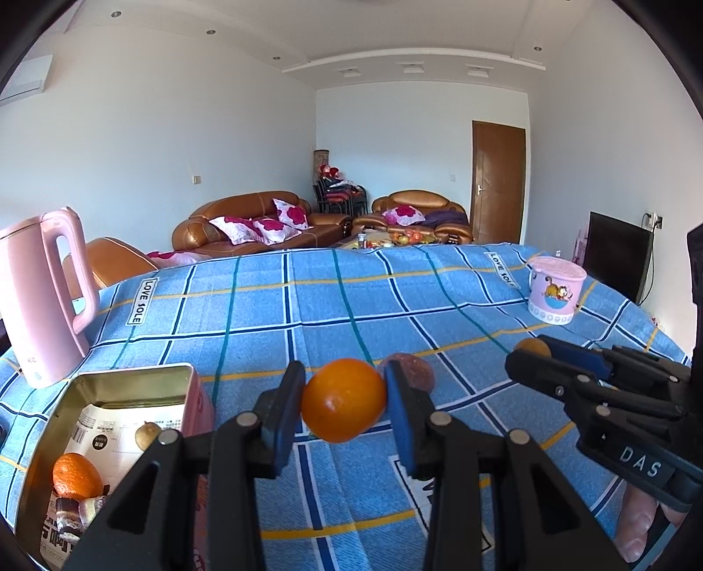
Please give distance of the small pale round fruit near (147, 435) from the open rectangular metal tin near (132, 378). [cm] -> Just about 6.3 centimetres.
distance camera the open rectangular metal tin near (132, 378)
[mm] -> It's roughly 178 millimetres from the lens.
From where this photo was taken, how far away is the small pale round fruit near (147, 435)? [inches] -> 5.6 inches, roughly.
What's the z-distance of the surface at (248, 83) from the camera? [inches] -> Somewhere near 94.3 inches.
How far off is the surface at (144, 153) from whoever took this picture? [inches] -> That's 63.1 inches.
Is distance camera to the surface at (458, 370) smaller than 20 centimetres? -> No.
